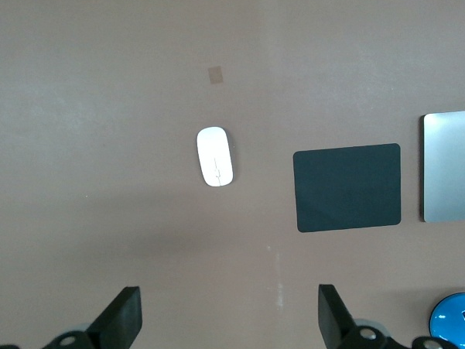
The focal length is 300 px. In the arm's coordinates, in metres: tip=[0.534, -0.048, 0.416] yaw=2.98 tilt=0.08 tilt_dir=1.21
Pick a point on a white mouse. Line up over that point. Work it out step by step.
White mouse: pixel (213, 152)
Spot straight below the gripper: (248, 174)
Gap right in the picture ≈ -0.062 m
Gap up in the picture ≈ 0.045 m
Picture right, in the arm's axes = (cos(yaw), sin(yaw)) = (cos(2.98), sin(2.98)) = (-0.987, 0.161)
Picture up, in the arm's axes = (-sin(yaw), cos(yaw)) = (-0.161, -0.987)
Move = gap right × picture right + gap up × picture up = -0.062 × (-0.987, 0.161) + 0.045 × (-0.161, -0.987) = (0.054, -0.054) m
Goal = tip + move = (0.534, -0.048) + (0.054, -0.054) = (0.588, -0.102) m
Distance to move = √(0.054² + (-0.054)²) = 0.076 m
Lined up before the move (within 0.02 m)? 0.076 ≥ 0.02, so no
